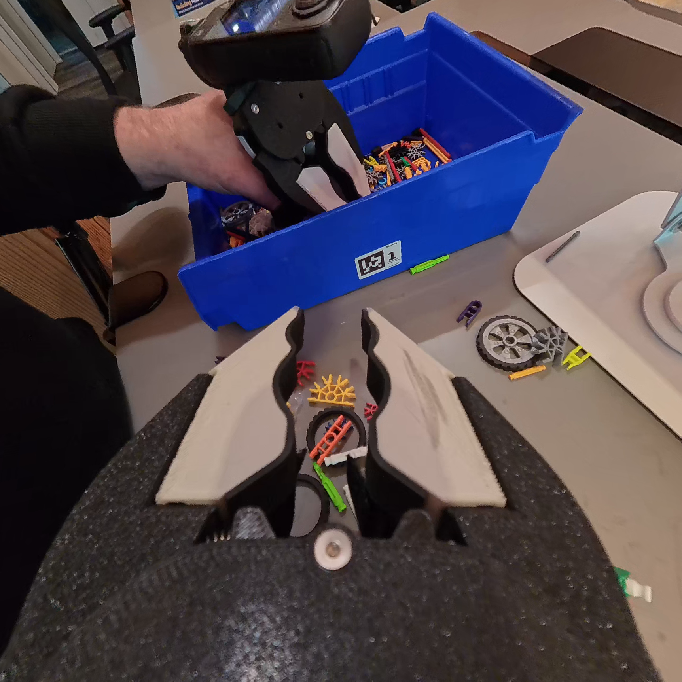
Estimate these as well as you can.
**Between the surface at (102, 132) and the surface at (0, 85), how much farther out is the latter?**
Depth difference is 268.6 cm.

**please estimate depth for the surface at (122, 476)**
Roughly 6.5 cm from the viewpoint.

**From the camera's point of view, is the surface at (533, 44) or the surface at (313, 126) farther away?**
It's the surface at (533, 44).

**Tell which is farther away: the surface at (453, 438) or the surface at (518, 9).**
The farther one is the surface at (518, 9).

